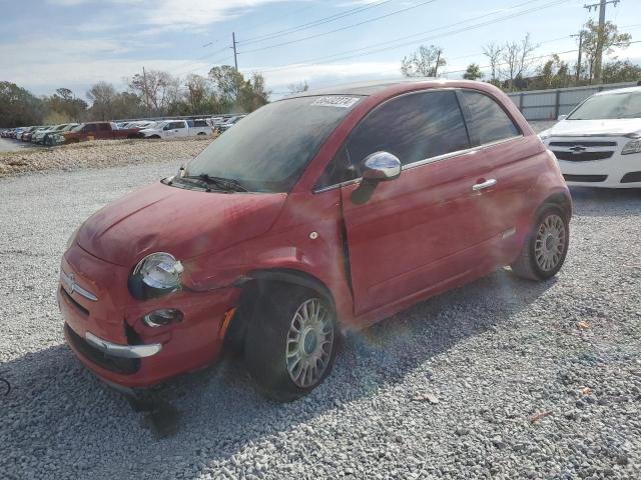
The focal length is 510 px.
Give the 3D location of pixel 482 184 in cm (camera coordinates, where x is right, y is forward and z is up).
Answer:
(119, 376, 41)

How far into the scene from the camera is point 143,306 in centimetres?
250

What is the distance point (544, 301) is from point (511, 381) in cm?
137

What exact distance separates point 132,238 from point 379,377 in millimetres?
1687

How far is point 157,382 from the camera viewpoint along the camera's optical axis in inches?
103

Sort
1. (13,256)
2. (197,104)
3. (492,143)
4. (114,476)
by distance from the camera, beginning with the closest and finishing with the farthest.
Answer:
(114,476), (492,143), (13,256), (197,104)

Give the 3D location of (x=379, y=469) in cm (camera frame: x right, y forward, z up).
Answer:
(28, 240, -108)

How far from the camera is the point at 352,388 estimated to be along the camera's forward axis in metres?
3.09

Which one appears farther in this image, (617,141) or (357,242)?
(617,141)

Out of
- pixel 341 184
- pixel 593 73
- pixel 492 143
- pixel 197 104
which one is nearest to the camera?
pixel 341 184

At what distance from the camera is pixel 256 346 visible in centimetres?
276

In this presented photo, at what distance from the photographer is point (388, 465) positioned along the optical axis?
2.42 metres

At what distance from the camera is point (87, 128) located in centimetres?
3412

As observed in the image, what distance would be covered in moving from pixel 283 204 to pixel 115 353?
1165 mm

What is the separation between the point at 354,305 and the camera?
316 centimetres

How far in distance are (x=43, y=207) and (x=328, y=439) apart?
9.47 m

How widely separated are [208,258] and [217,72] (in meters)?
74.8

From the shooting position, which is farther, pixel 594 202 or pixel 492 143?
pixel 594 202

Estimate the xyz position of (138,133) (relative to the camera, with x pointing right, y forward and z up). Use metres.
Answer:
(-11.67, 32.78, 6.84)

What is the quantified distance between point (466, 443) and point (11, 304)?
13.8 feet

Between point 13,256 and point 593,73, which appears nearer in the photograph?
point 13,256

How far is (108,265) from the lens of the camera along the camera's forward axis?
8.62ft

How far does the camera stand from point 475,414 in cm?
277
